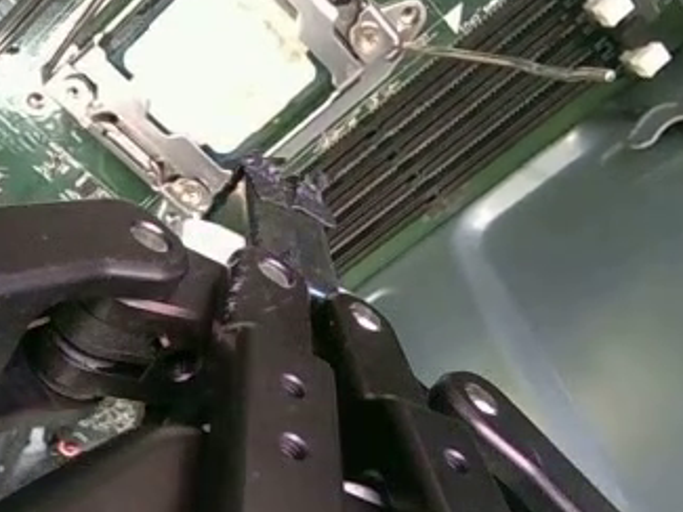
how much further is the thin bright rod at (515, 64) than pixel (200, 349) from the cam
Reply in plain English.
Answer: By about 0.13 metres.
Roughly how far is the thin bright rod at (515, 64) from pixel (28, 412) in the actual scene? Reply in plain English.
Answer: Estimated: 0.19 metres.
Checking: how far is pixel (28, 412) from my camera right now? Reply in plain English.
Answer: I'd say 0.10 metres.
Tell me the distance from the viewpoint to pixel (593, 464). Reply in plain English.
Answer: Roughly 0.19 metres.
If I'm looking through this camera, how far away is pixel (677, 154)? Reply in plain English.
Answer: 0.24 metres, roughly.
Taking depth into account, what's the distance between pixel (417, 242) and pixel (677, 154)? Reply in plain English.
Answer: Around 0.08 metres, point to point.
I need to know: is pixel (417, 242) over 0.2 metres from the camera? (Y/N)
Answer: Y
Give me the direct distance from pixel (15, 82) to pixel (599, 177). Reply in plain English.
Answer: My estimate is 0.17 metres.
